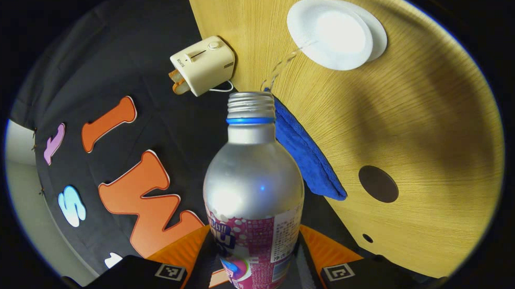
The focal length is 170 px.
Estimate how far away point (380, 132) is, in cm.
15.6
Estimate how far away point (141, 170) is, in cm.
45.3
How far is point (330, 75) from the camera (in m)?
0.17
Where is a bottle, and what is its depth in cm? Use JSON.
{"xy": [253, 180], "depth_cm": 7.6}
